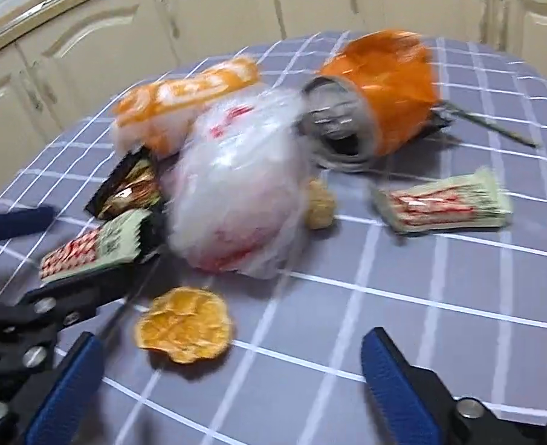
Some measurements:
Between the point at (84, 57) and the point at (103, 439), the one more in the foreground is the point at (103, 439).
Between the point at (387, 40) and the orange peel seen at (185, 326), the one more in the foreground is the orange peel seen at (185, 326).
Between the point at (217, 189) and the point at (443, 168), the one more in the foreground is the point at (217, 189).
